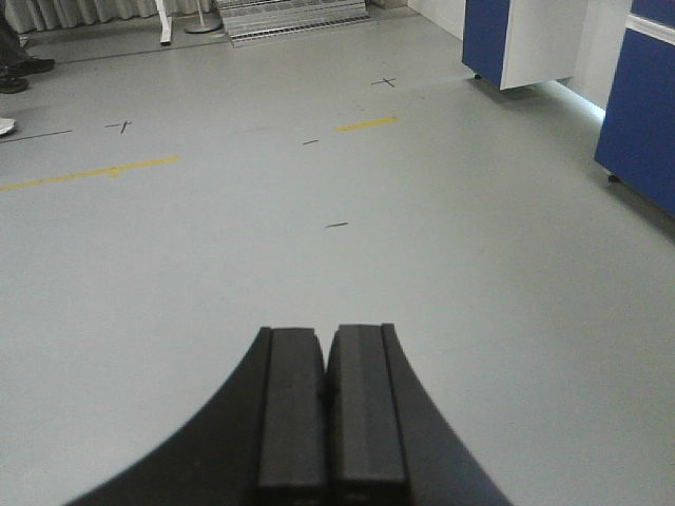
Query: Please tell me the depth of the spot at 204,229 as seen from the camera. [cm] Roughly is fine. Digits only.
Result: 172
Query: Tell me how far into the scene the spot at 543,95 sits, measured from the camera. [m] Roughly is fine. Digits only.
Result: 2.38
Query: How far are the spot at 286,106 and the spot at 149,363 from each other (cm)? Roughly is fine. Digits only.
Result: 155
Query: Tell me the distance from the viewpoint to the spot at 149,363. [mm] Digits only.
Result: 1275
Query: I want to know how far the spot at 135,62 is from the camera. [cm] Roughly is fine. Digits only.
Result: 325
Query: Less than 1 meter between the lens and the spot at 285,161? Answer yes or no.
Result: No.
